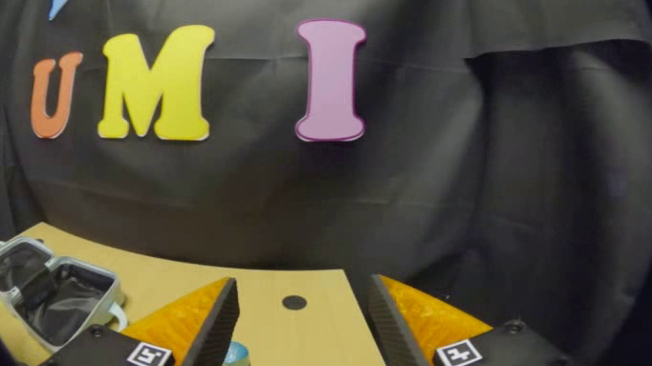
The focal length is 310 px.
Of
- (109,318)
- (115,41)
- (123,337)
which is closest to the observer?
(123,337)

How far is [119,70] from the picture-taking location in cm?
60.4

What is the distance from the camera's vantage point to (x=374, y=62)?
68.0 centimetres

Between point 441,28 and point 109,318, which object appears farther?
point 441,28

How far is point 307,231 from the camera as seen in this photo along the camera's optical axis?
76.6cm

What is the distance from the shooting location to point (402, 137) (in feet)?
2.413

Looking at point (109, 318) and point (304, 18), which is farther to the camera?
point (304, 18)

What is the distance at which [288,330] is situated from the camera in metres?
0.547

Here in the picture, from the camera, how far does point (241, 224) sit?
74.1 centimetres

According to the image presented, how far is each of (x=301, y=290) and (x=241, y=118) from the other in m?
0.468

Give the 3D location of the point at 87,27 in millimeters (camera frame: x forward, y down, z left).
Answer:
(559, -476, 638)

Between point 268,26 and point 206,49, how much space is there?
15.5cm

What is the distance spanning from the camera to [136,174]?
0.676 meters

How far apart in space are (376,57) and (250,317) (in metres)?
0.707

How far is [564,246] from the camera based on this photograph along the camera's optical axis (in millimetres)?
542

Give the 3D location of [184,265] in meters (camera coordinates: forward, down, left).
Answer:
(0.733, 0.247, 0.365)

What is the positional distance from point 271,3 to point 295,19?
0.253ft

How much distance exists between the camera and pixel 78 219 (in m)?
0.693

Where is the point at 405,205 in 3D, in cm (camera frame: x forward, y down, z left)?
(77.8, 6.5, -20.4)

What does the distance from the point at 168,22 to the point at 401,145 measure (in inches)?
26.35

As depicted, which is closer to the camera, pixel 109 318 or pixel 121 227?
pixel 109 318

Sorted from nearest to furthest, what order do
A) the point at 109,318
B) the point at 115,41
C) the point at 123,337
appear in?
the point at 123,337 → the point at 109,318 → the point at 115,41

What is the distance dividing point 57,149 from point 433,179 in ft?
3.402
